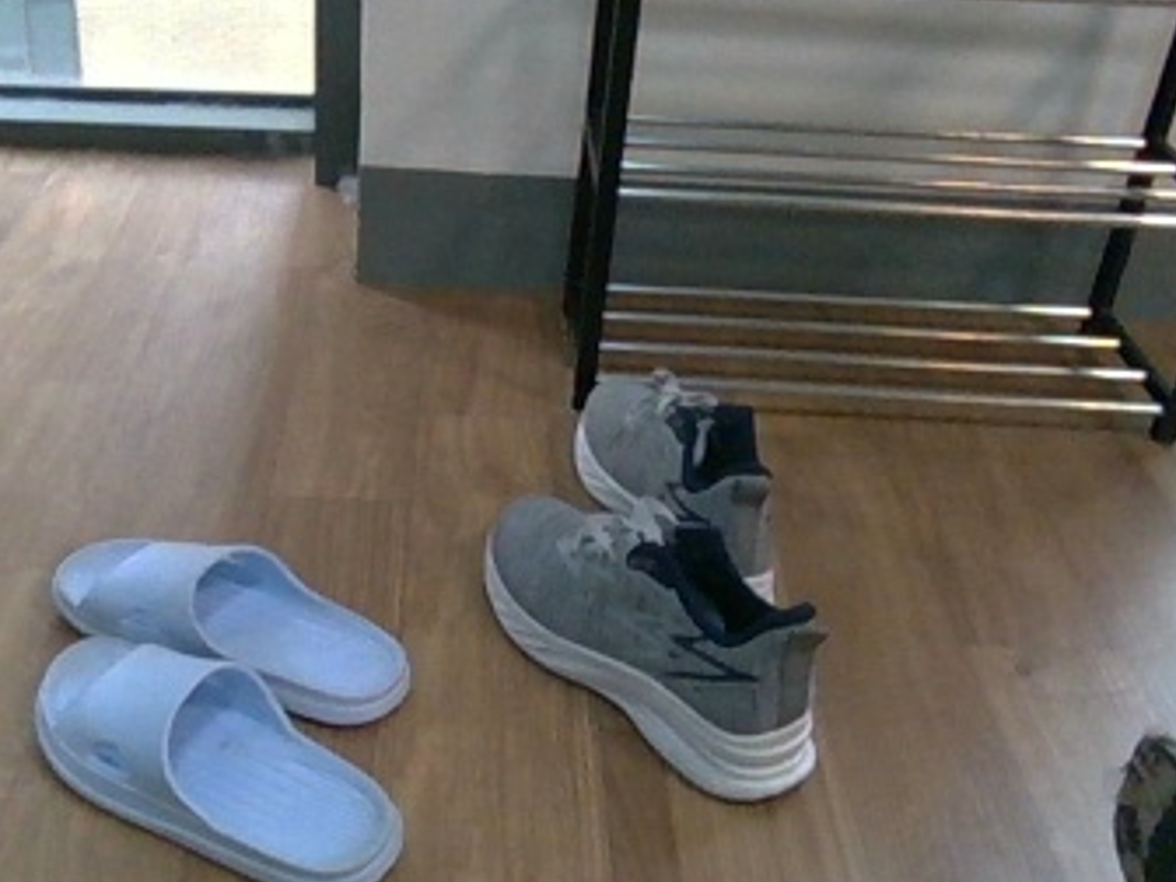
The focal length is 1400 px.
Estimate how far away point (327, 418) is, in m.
1.167
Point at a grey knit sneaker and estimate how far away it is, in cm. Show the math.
Pixel: (638, 610)
Edge pixels: (512, 507), (813, 742)
Size in pixels = √((813 - 512)² + (742 - 507)²) = 382 px
Actual size ≈ 24.2 cm
Distance = focal length · actual size / size in pixels = 1400 · 24.2 / 382 = 88.7 cm
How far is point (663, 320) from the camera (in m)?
1.330
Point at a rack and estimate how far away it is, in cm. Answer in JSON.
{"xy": [708, 337], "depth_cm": 129.4}
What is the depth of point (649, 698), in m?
0.817
